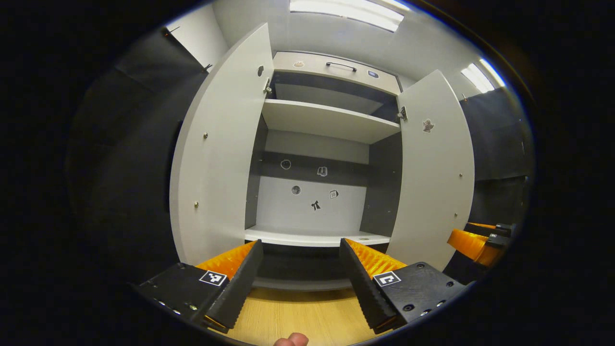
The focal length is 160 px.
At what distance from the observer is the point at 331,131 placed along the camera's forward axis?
1.846ft

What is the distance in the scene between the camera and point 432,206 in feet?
0.866

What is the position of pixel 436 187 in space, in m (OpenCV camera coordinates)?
(0.302, 0.032, 0.262)

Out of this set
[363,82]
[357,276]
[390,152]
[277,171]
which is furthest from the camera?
[277,171]

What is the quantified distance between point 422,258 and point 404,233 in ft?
0.367

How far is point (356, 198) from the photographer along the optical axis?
689 millimetres

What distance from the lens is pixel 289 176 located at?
25.87 inches

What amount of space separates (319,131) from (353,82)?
0.842 ft

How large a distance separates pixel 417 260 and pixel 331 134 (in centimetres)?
58.0

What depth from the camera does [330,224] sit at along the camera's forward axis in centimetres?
68.1

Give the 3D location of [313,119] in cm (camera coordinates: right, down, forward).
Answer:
(2.3, -20.8, 47.3)

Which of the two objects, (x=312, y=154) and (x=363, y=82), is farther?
(x=312, y=154)

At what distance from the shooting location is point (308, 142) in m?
0.659

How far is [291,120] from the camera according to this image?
0.505m

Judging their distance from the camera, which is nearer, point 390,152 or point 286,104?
point 286,104

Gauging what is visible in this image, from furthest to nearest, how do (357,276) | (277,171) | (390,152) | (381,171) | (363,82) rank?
(277,171) > (381,171) > (390,152) > (363,82) > (357,276)

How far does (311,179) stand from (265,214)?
270 mm

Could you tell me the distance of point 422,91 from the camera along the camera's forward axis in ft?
0.920

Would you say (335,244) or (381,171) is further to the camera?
(381,171)

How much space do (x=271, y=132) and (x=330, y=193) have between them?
0.402 m

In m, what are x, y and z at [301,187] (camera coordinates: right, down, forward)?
(-0.022, 0.058, 0.664)

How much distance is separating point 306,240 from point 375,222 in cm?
31.9

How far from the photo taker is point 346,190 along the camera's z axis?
683 millimetres
